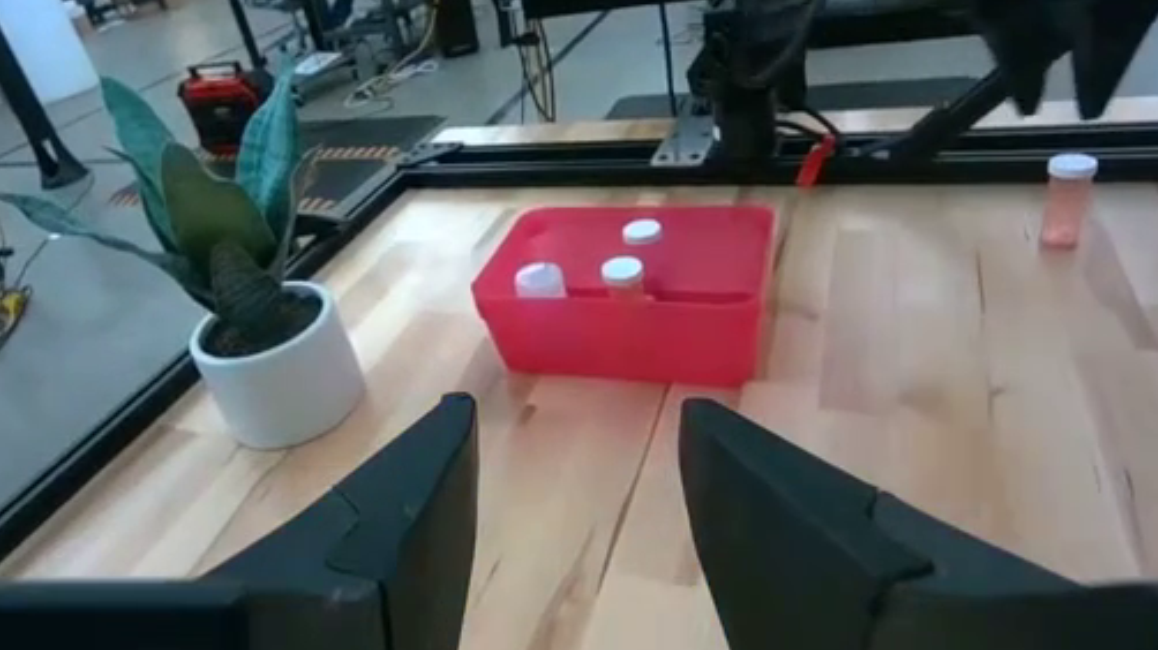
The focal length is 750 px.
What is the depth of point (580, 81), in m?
3.62
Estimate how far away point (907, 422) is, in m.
0.40
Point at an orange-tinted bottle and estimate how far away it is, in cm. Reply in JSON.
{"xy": [1066, 201], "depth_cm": 49.6}
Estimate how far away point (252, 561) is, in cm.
6.1
